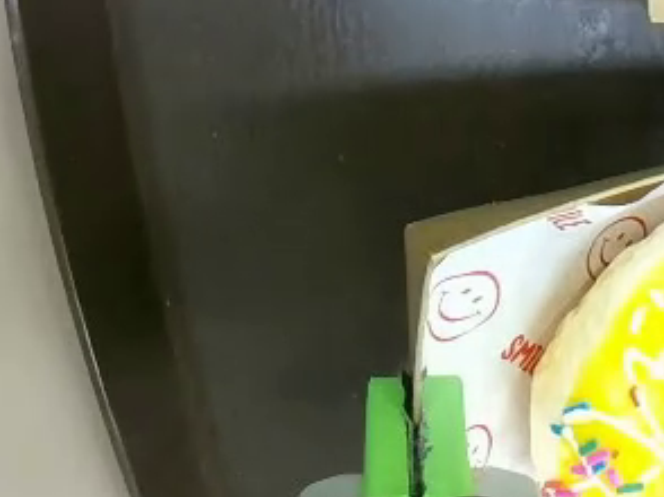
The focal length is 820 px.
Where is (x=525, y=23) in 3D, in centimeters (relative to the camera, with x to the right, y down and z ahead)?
(5.1, -6.0, 20.7)

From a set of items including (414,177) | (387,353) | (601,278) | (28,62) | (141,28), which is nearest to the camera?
(601,278)

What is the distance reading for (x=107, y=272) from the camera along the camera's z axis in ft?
0.706

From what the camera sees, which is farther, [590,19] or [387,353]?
[387,353]

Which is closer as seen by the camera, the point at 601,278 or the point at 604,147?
the point at 601,278

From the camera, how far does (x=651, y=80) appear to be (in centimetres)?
21.7

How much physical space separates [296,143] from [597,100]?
0.085 meters

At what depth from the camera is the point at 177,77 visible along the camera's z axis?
206mm

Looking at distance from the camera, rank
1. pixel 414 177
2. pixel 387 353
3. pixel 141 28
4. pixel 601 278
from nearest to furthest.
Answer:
1. pixel 601 278
2. pixel 141 28
3. pixel 414 177
4. pixel 387 353

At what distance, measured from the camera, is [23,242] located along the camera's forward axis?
225mm

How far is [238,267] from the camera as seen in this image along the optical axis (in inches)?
9.12

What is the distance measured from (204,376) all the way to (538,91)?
130 mm

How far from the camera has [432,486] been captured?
4.31 inches

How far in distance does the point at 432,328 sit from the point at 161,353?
0.356ft

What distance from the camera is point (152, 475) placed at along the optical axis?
245mm

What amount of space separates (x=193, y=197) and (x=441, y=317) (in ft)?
0.301

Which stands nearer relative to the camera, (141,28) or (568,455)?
(568,455)

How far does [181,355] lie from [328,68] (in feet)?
0.316

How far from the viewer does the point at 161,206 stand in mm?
222

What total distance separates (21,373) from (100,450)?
37mm

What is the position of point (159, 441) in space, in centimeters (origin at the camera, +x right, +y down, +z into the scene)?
(-5.4, 5.9, 24.4)

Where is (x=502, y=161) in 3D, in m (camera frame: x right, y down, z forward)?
(0.048, -0.024, 0.225)

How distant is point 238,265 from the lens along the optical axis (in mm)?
232
